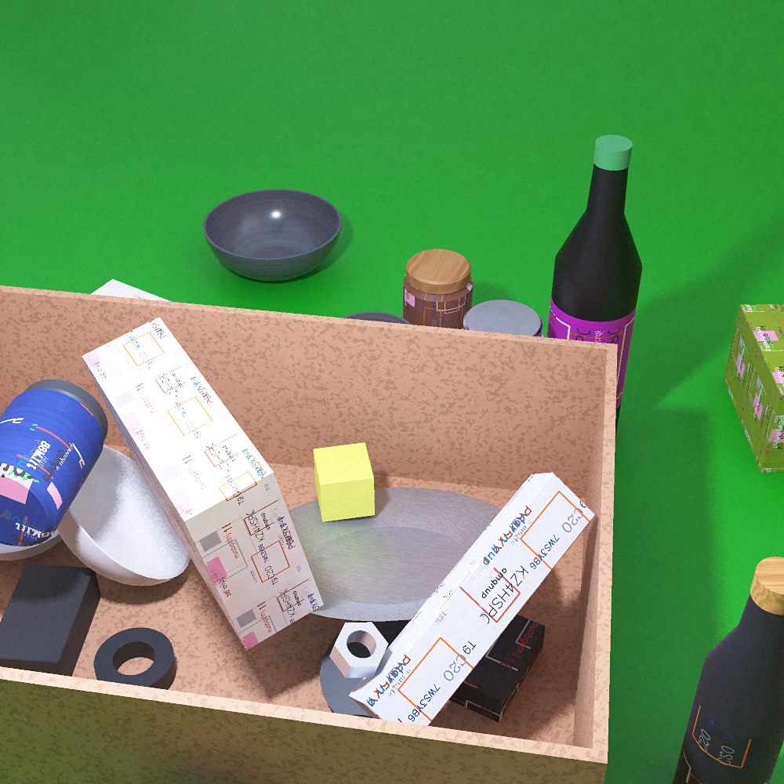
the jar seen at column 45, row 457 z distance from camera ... 83.0 centimeters.
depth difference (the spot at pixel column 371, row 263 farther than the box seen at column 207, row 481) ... 62.7 centimeters.
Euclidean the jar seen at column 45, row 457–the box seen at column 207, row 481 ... 15.1 centimeters.
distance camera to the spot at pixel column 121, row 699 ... 69.3 centimeters.
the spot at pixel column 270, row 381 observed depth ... 103.8 centimeters.
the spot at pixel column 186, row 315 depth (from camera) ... 100.7 centimeters.
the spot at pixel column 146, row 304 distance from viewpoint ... 100.8 centimeters.
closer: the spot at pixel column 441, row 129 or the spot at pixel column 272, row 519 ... The spot at pixel column 272, row 519.
